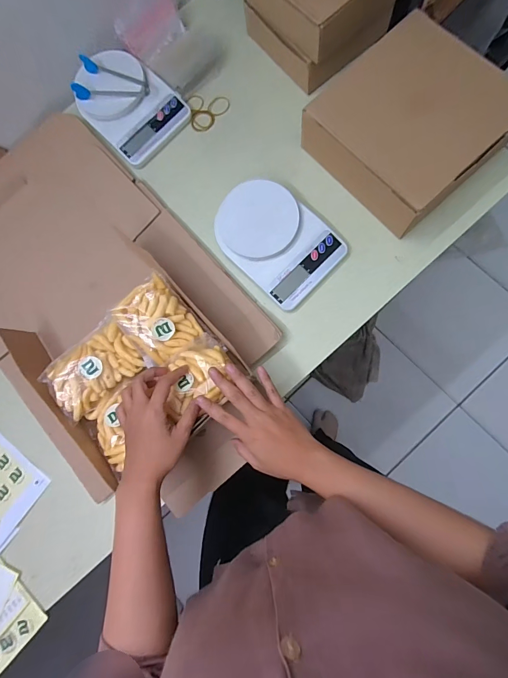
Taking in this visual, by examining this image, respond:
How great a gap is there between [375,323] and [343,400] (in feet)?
1.003

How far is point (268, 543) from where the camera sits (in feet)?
1.048

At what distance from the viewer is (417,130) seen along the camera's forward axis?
0.506 metres

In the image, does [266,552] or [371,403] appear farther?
[371,403]

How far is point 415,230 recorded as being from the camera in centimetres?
49.2

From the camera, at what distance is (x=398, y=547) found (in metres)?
0.254

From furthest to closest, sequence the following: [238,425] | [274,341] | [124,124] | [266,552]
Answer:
[124,124] > [274,341] > [238,425] > [266,552]

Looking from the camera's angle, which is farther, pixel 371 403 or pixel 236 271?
pixel 371 403

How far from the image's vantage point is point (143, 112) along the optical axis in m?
0.547

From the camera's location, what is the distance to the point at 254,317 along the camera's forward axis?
485 millimetres

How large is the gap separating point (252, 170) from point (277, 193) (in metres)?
0.099

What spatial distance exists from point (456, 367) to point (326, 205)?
0.950 meters

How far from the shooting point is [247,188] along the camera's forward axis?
0.485 meters

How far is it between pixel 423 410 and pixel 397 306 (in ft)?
1.260

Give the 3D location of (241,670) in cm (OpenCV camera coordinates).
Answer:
(-0.7, 18.0, 18.7)

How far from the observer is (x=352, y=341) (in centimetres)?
124.2

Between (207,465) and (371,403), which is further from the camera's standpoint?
(371,403)

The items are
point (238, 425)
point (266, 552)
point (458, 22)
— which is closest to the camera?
point (266, 552)

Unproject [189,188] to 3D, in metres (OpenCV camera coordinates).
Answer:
(-0.103, -0.240, 0.547)

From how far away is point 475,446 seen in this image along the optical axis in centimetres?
115.2

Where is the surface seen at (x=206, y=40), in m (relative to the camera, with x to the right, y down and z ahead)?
(-0.078, -0.489, 0.563)

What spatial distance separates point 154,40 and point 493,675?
0.798 m

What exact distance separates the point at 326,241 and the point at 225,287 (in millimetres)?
159
